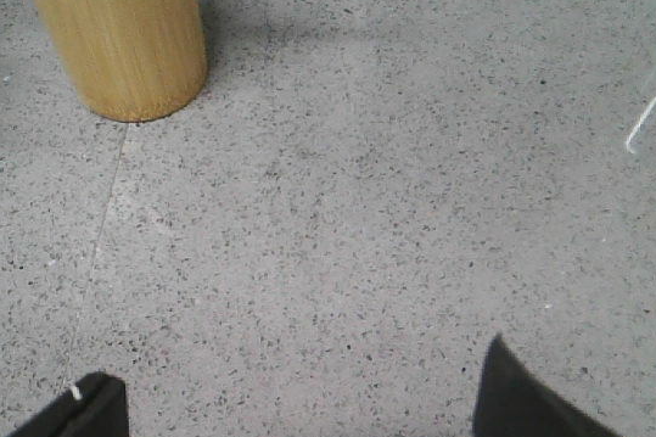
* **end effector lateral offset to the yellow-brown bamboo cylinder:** Left by 8 centimeters
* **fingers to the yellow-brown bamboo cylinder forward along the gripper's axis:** 20 centimeters
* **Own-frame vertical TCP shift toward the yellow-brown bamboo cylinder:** Up
